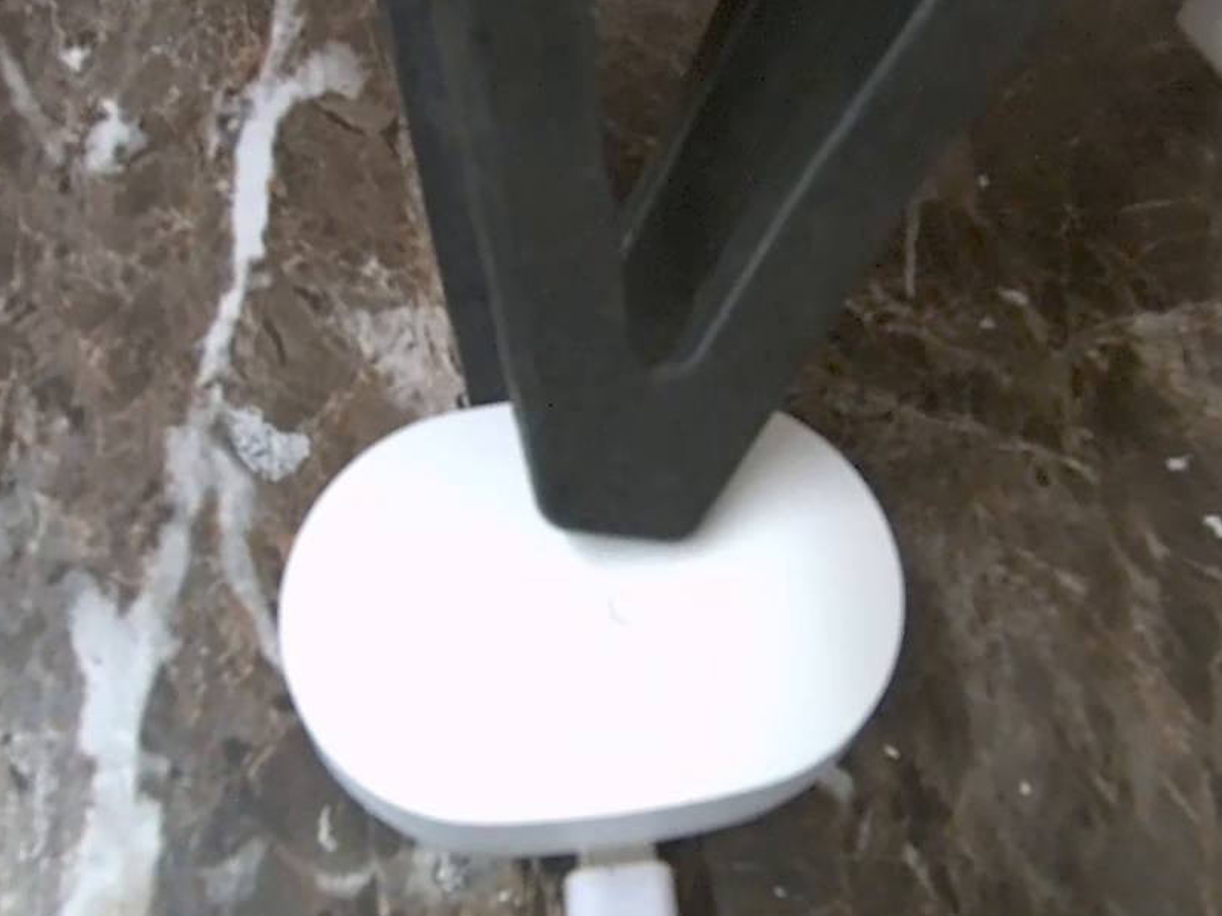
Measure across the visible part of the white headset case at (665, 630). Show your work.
Physical size ≈ 5.9 cm
Opposite edges: (279, 630), (903, 630)
Apparent size = 903 - 279 = 624 px
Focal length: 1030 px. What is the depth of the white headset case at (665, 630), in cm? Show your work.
Distance from the camera = focal length * physical size / apparent size = 1030 * 5.9 / 624 = 9.7 cm
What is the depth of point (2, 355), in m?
0.130
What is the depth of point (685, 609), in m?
0.095
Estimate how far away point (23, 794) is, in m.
0.109
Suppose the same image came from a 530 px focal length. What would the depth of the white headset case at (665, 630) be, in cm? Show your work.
Distance from the camera = focal length * physical size / apparent size = 530 * 5.9 / 624 = 5.0 cm
